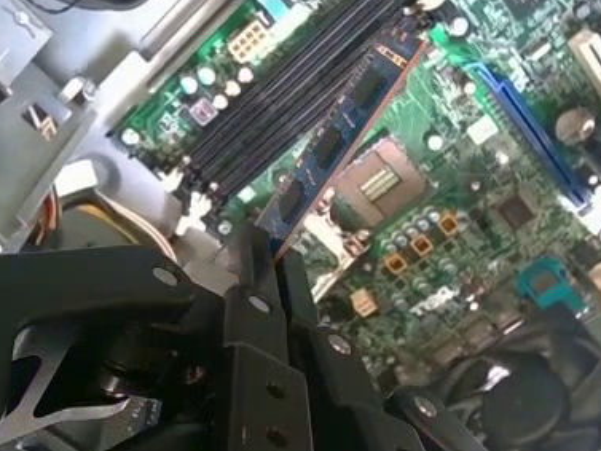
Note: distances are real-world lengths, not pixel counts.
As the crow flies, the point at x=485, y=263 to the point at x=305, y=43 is seventeen centimetres.
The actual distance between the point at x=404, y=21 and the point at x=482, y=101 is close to six centimetres.
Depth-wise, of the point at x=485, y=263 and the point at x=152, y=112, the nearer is the point at x=152, y=112.
